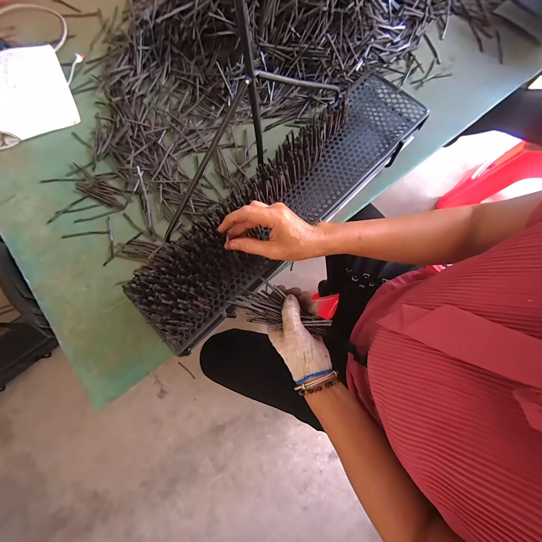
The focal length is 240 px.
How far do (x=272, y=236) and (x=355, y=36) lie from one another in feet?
1.86

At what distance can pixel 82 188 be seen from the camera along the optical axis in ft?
1.73

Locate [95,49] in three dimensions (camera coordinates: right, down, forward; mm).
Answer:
(-442, -559, 616)

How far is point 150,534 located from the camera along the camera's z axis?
905 millimetres

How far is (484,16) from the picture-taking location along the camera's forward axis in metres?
0.60

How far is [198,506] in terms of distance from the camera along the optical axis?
937 millimetres

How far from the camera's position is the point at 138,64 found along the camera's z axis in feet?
1.87

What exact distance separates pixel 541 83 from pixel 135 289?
170.6 cm

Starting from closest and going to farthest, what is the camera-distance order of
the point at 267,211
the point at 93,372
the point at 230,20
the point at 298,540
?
the point at 267,211, the point at 93,372, the point at 230,20, the point at 298,540

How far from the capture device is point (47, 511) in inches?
35.64

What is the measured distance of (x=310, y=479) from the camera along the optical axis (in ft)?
3.02

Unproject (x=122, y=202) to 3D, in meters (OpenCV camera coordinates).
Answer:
(-0.314, -0.145, 0.518)

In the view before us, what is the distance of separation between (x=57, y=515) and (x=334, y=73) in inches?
67.40

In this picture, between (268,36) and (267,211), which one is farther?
(268,36)

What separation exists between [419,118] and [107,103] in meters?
0.67

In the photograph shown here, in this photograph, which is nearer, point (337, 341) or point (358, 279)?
point (358, 279)

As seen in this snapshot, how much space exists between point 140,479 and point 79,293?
0.89 metres

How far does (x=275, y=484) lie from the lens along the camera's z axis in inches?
35.67

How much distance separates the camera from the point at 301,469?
928 mm

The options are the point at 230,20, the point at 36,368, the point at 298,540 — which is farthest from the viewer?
the point at 36,368

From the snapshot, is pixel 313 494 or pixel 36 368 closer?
pixel 313 494

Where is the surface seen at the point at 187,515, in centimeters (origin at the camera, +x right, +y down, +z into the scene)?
(-31.1, 91.5, 91.3)

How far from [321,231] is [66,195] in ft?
1.82
